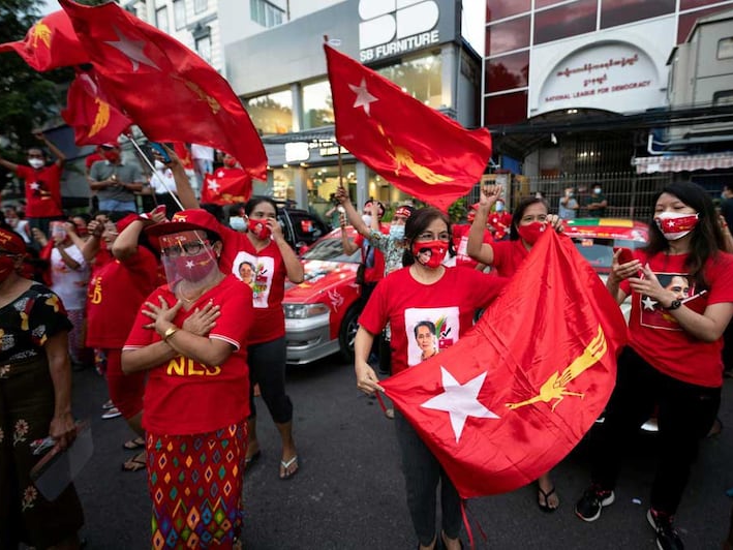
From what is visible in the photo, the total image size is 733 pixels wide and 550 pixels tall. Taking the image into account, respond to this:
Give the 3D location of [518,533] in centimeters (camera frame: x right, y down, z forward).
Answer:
(99, 169, 270)

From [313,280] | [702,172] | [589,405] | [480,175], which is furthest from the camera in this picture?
[702,172]

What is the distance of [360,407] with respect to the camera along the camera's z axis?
445 cm

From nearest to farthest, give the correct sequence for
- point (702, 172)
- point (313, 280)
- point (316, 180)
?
point (313, 280) → point (702, 172) → point (316, 180)

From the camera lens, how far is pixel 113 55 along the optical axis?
2.92m

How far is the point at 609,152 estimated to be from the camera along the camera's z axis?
19.4 metres

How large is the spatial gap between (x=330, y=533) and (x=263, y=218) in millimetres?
2323

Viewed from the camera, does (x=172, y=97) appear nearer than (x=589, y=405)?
No

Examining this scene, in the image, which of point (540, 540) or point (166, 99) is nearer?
point (540, 540)

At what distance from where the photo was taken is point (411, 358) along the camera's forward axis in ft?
7.26

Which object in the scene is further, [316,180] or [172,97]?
[316,180]

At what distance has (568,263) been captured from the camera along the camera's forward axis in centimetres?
237

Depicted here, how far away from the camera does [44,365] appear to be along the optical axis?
231cm

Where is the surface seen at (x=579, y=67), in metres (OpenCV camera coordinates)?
(9.25, -9.01, 18.09)

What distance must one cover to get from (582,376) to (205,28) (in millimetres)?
28520

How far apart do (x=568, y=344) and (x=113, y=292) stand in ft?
11.5

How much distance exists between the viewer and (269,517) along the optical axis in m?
2.89

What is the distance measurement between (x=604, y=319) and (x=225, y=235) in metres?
2.51

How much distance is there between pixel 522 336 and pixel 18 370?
2.73 meters

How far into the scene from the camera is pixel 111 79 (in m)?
2.94

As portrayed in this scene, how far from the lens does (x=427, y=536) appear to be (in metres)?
2.27

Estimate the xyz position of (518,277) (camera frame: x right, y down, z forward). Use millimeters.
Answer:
(842, 14, 2298)

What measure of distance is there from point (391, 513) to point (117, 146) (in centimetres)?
514
